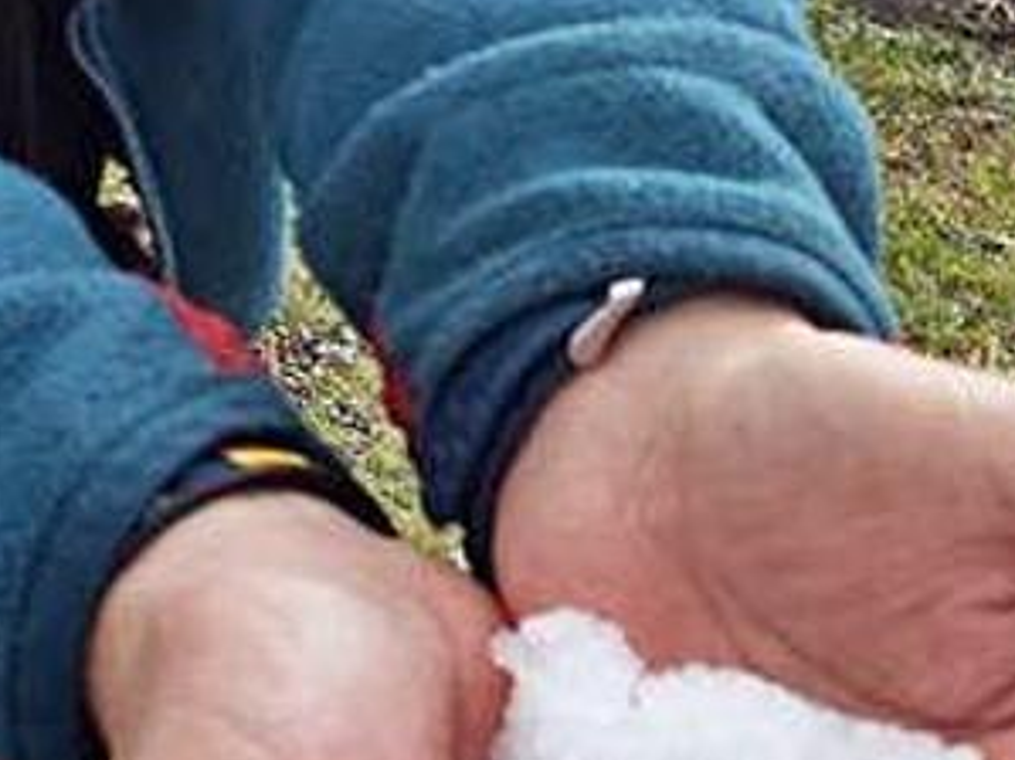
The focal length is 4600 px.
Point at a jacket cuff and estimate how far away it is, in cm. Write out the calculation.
Position in the image: (541, 354)
Edges: (415, 449), (860, 259)
Apparent size = √((860 − 415)² + (449 − 259)²) = 484 px
True size ≈ 7.9 cm
Depth = focal length × true size / apparent size = 4600 × 7.9 / 484 = 75.1 cm
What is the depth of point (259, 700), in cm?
69.4
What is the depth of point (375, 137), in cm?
76.8
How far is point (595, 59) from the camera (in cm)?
75.7
